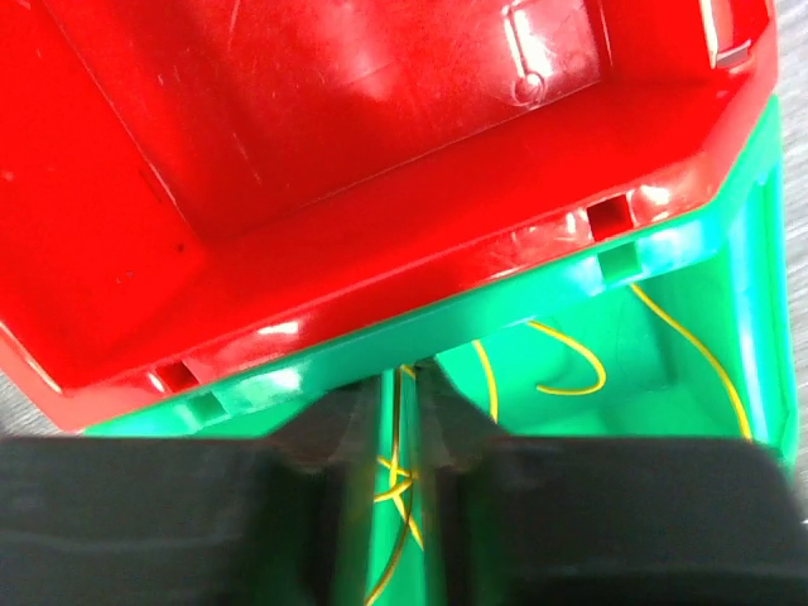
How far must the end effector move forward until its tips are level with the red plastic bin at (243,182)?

5.0 cm

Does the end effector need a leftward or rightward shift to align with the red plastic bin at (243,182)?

left

